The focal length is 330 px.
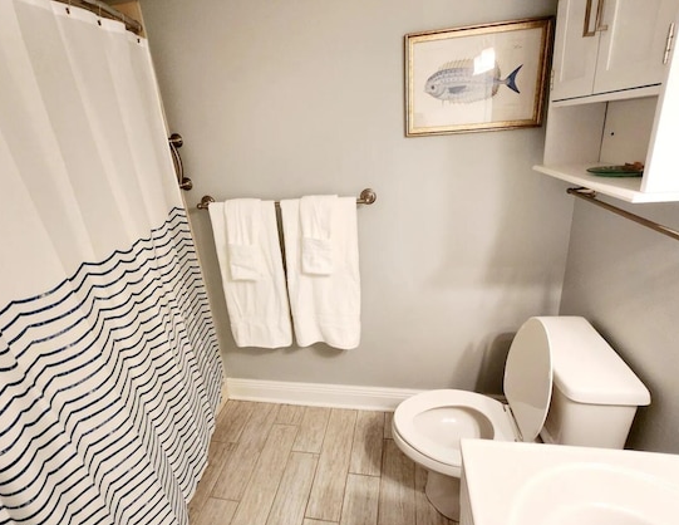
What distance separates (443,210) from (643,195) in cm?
78

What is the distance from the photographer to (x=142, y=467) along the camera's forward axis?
106 centimetres

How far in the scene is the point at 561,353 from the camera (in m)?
1.04

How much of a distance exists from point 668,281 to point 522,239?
55 centimetres

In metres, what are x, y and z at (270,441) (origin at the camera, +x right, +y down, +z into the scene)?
(-0.34, 0.89, 1.71)

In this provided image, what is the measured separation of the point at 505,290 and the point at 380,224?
2.06 feet

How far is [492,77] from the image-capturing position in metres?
1.18

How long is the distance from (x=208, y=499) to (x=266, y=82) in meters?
1.76

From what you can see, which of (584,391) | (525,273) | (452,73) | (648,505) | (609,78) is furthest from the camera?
(525,273)

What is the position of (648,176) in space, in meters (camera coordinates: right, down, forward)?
(0.60, -0.17, 0.64)

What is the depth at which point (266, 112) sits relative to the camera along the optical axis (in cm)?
138

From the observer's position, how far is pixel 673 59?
1.88ft

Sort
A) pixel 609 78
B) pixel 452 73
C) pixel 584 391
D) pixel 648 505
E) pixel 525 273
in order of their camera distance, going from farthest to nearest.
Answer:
pixel 525 273, pixel 452 73, pixel 584 391, pixel 609 78, pixel 648 505

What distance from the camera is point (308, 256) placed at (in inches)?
57.0

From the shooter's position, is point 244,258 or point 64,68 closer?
point 64,68

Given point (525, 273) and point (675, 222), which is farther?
point (525, 273)

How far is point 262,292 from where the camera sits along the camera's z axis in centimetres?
158

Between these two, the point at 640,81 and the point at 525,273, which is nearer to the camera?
the point at 640,81

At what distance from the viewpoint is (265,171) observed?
1471 millimetres

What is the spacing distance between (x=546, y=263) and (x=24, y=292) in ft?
5.65

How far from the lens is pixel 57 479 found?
2.69 ft

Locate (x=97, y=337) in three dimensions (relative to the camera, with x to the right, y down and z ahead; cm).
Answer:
(-69, 21, 97)

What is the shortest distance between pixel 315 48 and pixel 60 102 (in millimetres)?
852
